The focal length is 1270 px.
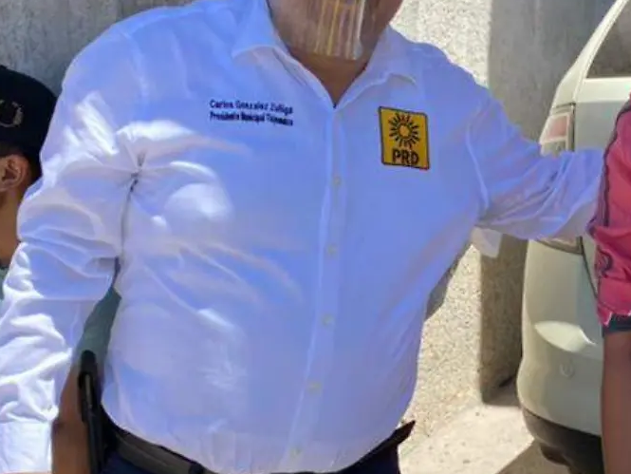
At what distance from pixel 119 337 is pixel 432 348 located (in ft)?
8.32

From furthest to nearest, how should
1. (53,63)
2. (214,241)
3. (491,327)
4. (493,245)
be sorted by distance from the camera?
(491,327) > (53,63) > (493,245) > (214,241)

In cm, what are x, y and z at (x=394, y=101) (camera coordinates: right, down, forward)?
(13, -22, 205)

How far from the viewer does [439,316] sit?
4.51 m

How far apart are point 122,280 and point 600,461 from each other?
1454mm

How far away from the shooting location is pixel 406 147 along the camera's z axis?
203 cm

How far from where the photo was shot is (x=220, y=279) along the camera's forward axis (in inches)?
76.2

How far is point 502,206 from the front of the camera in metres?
2.17

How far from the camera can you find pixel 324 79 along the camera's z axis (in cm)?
201

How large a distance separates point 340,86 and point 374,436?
57 cm

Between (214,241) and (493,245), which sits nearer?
(214,241)

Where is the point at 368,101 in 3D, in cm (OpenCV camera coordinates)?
(9, -21, 202)

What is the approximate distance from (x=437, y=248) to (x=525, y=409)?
4.30 ft

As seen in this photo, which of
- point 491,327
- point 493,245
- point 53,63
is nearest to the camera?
point 493,245

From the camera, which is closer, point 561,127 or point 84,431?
point 84,431

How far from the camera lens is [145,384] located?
201cm

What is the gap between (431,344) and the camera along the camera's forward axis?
14.6 ft

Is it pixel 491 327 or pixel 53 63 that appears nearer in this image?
pixel 53 63

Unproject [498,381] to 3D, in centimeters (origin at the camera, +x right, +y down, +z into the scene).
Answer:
(75, 59, 515)

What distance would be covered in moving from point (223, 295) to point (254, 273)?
0.06 meters

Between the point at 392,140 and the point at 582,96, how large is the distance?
1.10 m

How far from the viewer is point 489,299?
4.98 m

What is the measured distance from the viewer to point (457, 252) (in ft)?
6.91
